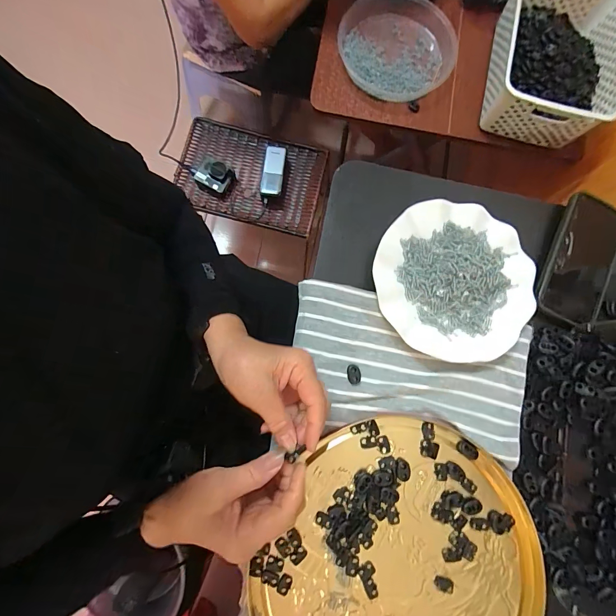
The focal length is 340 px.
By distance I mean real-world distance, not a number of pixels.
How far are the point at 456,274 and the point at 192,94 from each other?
1163 millimetres

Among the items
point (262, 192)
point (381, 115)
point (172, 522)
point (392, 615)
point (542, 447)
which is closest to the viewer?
point (172, 522)

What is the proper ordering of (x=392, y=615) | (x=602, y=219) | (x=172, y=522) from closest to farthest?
1. (x=172, y=522)
2. (x=392, y=615)
3. (x=602, y=219)

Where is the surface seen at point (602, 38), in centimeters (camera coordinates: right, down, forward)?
(59.2, -54.2, 67.6)

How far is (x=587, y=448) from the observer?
37.5 cm

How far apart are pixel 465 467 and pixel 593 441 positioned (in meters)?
0.148

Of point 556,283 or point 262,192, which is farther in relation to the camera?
point 262,192

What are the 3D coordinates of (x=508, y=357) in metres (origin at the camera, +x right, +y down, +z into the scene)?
(0.232, 0.057, 0.388)

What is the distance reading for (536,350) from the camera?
39.1 centimetres

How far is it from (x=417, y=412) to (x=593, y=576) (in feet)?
0.764

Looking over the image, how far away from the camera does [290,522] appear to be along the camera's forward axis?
0.882ft

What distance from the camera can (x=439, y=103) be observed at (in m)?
0.700

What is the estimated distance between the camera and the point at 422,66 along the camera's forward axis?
27.75 inches

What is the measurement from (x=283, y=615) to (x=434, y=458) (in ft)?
0.717

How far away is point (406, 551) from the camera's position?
35.2cm

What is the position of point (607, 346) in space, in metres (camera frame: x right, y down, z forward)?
(0.330, 0.042, 0.370)

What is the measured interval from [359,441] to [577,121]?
2.229 ft

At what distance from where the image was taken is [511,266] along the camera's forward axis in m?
0.400

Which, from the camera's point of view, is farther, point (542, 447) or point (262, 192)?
point (262, 192)

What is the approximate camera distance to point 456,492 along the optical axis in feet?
1.192

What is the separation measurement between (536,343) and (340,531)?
30.5 centimetres

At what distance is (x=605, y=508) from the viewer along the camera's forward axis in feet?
1.194

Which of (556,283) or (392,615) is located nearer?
(392,615)
